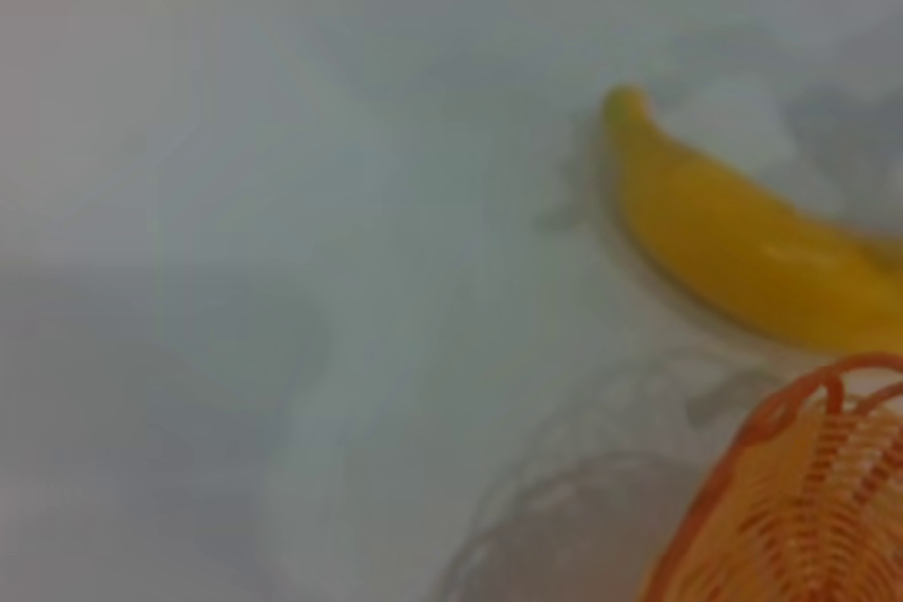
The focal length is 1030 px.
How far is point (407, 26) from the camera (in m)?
0.36
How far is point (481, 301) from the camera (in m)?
0.31
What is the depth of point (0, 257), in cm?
27.2
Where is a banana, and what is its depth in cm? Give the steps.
Pixel: (819, 287)
Edges: (708, 302), (772, 194)
Size in pixels = sqrt((772 - 708)^2 + (302 - 194)^2) = 126 px
True size: about 3.8 cm
Depth = focal length * true size / size in pixels = 1030 * 3.8 / 126 = 31.1 cm
